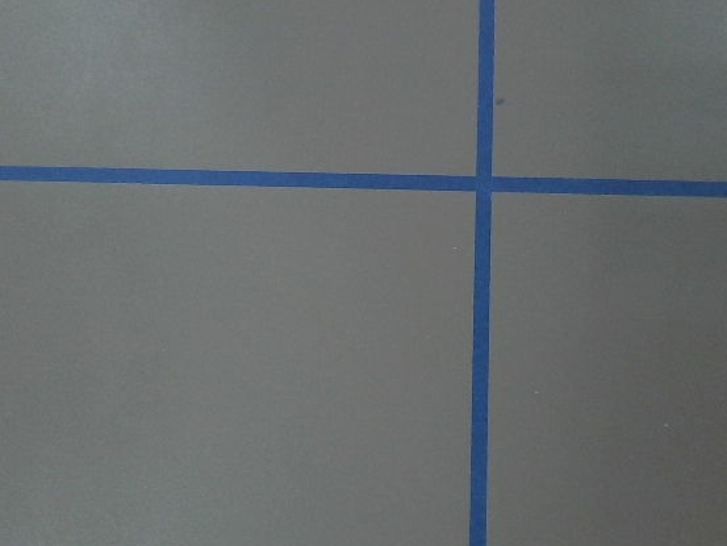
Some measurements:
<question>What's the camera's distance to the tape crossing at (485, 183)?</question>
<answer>395 mm</answer>
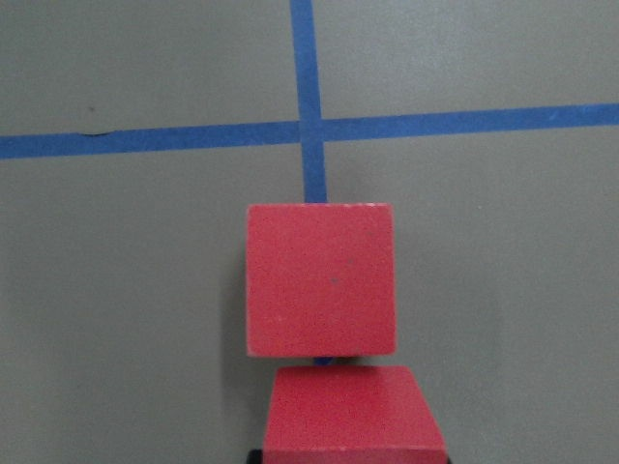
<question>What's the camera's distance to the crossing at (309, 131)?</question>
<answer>200 mm</answer>
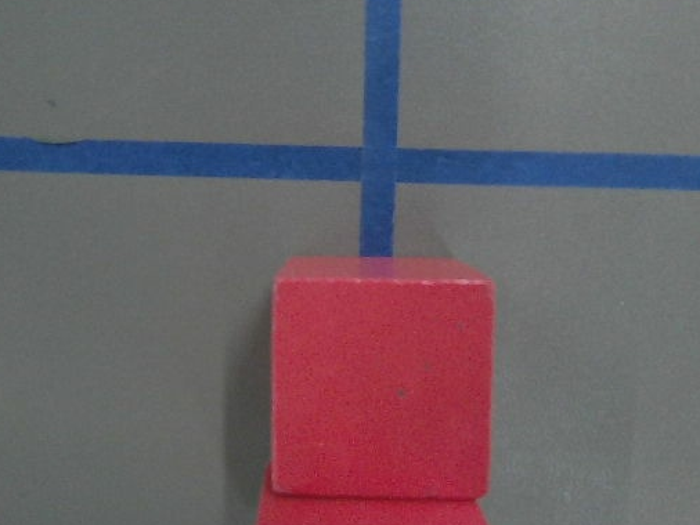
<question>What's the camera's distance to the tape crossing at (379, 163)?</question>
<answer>188 mm</answer>
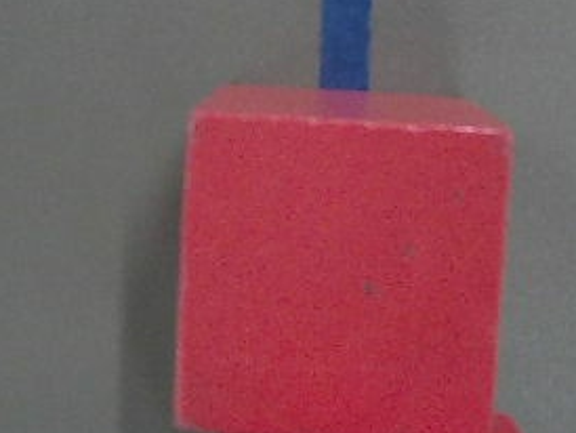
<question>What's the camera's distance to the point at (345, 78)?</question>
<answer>193 mm</answer>
